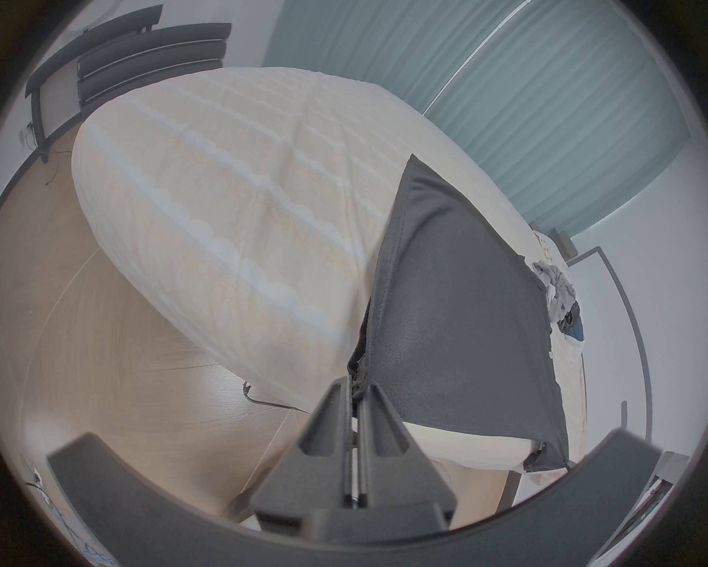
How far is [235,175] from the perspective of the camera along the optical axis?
0.483 ft

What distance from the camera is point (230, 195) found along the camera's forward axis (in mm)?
138

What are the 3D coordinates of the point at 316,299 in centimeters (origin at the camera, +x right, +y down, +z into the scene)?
(-2.7, 1.2, 14.2)

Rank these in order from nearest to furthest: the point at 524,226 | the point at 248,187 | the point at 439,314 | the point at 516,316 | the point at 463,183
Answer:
the point at 248,187, the point at 439,314, the point at 516,316, the point at 463,183, the point at 524,226

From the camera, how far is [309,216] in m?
0.17

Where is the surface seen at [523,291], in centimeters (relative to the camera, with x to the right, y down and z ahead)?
(36.2, 1.7, 32.2)

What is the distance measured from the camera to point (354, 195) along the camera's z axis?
211 millimetres

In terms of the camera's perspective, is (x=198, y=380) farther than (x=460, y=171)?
No

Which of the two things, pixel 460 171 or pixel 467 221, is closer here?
pixel 467 221

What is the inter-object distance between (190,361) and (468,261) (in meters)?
0.62

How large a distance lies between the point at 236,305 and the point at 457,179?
60.2cm

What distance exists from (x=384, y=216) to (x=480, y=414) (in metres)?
0.25

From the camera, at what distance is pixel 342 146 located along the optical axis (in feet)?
0.81

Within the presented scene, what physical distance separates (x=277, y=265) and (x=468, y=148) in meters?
1.72

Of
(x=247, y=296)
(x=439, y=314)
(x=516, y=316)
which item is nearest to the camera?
(x=247, y=296)

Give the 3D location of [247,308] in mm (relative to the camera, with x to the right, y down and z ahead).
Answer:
(-72, 17, 120)

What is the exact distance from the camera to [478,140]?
1063mm

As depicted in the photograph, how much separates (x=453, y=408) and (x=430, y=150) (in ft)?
2.03

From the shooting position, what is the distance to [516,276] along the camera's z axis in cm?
32.8

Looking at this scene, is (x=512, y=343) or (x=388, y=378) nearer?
(x=388, y=378)

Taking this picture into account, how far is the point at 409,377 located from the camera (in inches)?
5.45

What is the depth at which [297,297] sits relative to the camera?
0.447ft

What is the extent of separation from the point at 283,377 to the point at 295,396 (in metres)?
0.02
